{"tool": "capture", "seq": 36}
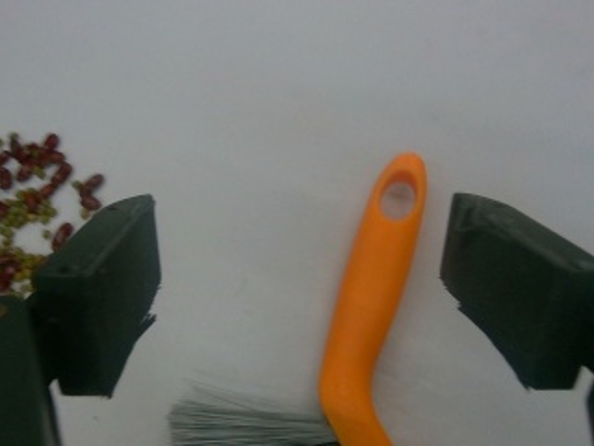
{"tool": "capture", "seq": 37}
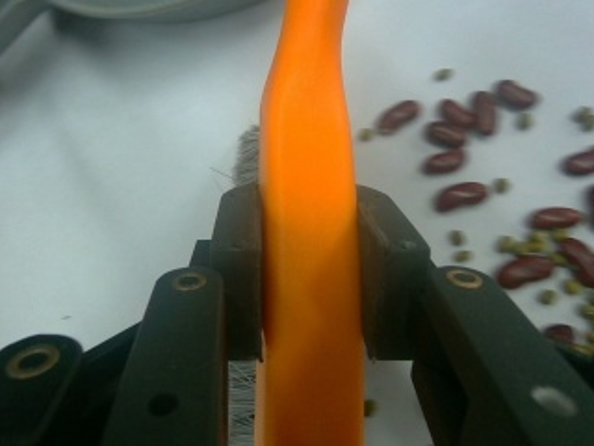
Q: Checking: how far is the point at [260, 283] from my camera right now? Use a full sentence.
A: The camera is separated from the point at [260, 283] by 3.0 inches.
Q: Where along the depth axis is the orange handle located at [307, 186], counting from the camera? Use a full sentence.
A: The orange handle located at [307, 186] has a depth from the camera of 3.2 inches.
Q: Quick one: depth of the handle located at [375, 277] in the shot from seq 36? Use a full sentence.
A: The camera's distance to the handle located at [375, 277] in the shot from seq 36 comes out to 6.4 inches.
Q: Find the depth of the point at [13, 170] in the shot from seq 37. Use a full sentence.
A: The point at [13, 170] in the shot from seq 37 appears at a camera distance of 7.4 inches.
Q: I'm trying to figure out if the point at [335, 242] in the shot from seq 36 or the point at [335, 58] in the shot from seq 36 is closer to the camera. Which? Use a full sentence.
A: Comparing the point at [335, 242] in the shot from seq 36 with the point at [335, 58] in the shot from seq 36, the nearer to the camera is the point at [335, 242] in the shot from seq 36.
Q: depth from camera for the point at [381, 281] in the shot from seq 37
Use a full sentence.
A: Seen from the camera, the point at [381, 281] in the shot from seq 37 lies at a depth of 3.0 inches.
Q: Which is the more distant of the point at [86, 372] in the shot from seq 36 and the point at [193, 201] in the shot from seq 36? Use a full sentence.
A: Of the point at [86, 372] in the shot from seq 36 and the point at [193, 201] in the shot from seq 36, the one farther from the camera is the point at [193, 201] in the shot from seq 36.
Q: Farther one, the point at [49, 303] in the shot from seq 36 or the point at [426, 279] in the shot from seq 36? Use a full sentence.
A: When the point at [49, 303] in the shot from seq 36 and the point at [426, 279] in the shot from seq 36 are compared by camera distance, the farther is the point at [426, 279] in the shot from seq 36.
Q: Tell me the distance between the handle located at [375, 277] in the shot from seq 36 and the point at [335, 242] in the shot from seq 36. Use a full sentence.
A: From the handle located at [375, 277] in the shot from seq 36 to the point at [335, 242] in the shot from seq 36 it is 1.2 inches.
